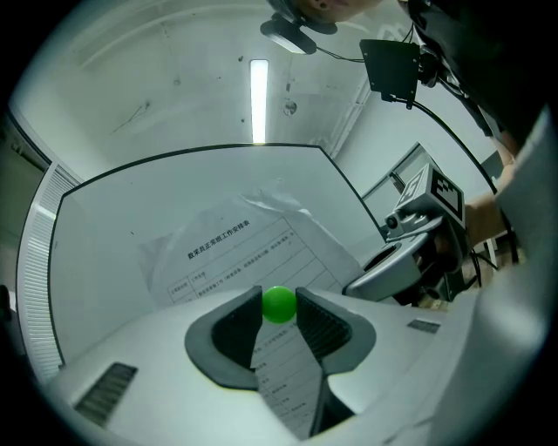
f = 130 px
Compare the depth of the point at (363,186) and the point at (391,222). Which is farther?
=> point at (363,186)
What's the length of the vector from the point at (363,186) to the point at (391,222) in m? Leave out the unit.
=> 3.70
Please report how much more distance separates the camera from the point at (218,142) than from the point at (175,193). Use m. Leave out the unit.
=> 2.10
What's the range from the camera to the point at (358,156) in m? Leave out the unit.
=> 2.79
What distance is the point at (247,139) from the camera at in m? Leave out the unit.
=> 2.51
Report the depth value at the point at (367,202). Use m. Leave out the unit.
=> 3.17
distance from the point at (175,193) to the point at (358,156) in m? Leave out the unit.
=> 3.76
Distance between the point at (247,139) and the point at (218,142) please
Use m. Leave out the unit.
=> 0.61
